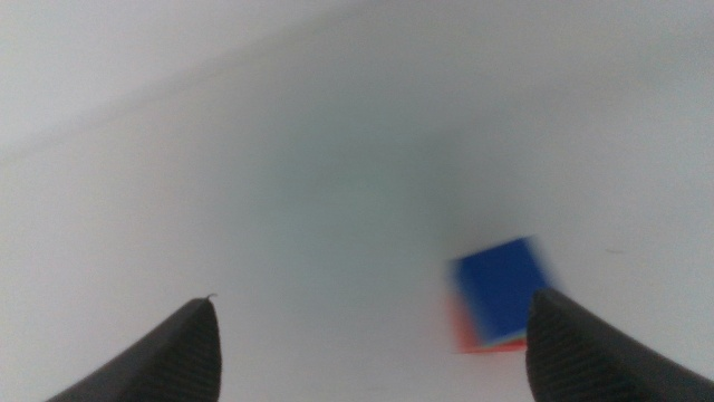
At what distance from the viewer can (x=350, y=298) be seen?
0.435 m

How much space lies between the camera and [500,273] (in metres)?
0.284

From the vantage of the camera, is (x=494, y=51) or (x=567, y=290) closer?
(x=567, y=290)

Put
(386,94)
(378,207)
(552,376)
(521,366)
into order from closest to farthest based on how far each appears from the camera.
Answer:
(552,376)
(521,366)
(378,207)
(386,94)

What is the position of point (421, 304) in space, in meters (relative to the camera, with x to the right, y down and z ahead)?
(0.055, 0.087, 0.427)

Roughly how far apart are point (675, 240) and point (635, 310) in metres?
0.071

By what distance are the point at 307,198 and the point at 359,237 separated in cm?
6.3

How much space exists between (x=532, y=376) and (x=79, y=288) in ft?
1.502

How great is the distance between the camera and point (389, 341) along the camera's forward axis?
42.1cm

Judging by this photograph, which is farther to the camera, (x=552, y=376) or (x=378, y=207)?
(x=378, y=207)

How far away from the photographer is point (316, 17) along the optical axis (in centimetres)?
52.2

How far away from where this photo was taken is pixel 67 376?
1.444 feet

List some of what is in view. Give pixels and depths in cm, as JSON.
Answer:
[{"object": "blue cube", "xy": [502, 289], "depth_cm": 28.1}]

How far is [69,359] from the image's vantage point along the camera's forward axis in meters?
0.445

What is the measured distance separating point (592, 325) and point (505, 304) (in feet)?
0.624

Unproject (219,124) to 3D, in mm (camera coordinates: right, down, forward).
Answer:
(-137, -77, 505)

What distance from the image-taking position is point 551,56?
0.493m

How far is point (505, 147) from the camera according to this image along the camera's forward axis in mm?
466
